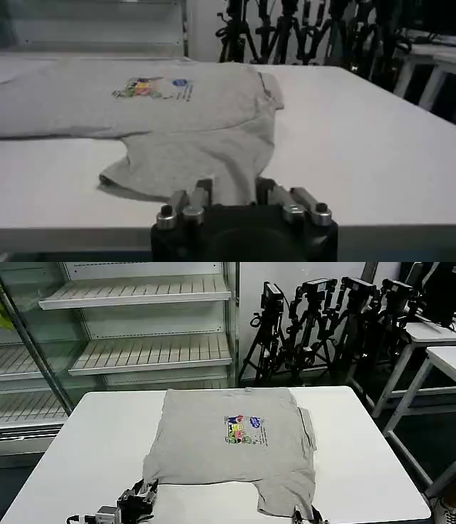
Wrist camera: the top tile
* **camera depth of the T-shirt at [192, 135] (inches):** 12.8
* **Distance (the T-shirt at [192, 135], pixel [48, 201]) (inches):** 6.7
* **estimated depth of pixel [48, 201] (inches):** 8.3
